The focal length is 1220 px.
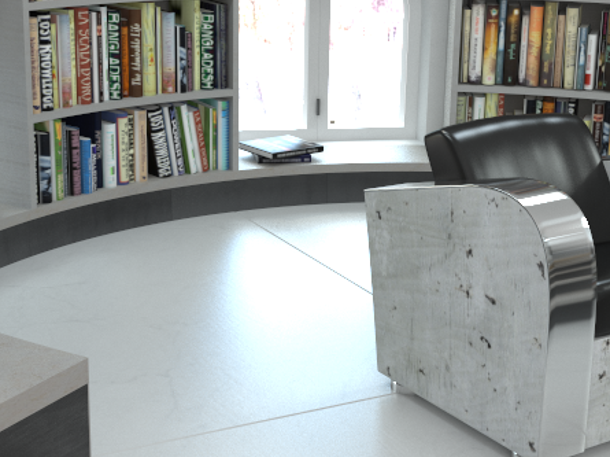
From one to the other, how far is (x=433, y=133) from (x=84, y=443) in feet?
5.77

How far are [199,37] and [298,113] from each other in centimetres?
2754

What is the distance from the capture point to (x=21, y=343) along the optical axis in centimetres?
178

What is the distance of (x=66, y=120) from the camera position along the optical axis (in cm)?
469

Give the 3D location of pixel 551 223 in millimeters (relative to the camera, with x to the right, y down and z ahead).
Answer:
(560, -13, 2748)

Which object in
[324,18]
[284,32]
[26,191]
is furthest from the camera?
[284,32]

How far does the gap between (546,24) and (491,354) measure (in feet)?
7.87

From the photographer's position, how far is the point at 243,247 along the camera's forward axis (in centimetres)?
454

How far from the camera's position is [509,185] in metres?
2.85

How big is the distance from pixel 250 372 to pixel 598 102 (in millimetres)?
2358

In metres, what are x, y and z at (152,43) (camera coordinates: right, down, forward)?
(-0.58, -0.71, 4.64)

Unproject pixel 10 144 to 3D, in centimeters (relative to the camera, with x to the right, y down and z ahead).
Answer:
(-105, -30, 433)

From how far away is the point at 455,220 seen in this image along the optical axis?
2.97 meters

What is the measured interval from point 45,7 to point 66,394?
278 centimetres

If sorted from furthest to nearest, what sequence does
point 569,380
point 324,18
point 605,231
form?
point 324,18 > point 605,231 > point 569,380

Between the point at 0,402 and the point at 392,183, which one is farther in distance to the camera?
the point at 392,183

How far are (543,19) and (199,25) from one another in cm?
153

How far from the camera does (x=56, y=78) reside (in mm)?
4386

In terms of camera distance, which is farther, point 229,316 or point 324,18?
point 324,18

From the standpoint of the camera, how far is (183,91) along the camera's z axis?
4.76 meters

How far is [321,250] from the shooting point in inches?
178

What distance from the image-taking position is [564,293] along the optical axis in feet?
9.01

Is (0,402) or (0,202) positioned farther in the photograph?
(0,202)
